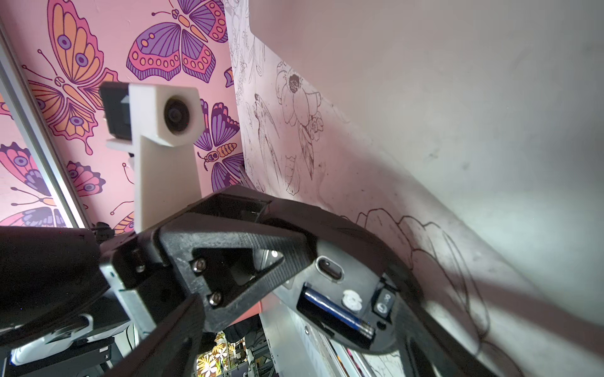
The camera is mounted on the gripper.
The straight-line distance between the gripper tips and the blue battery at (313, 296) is 2.2cm.
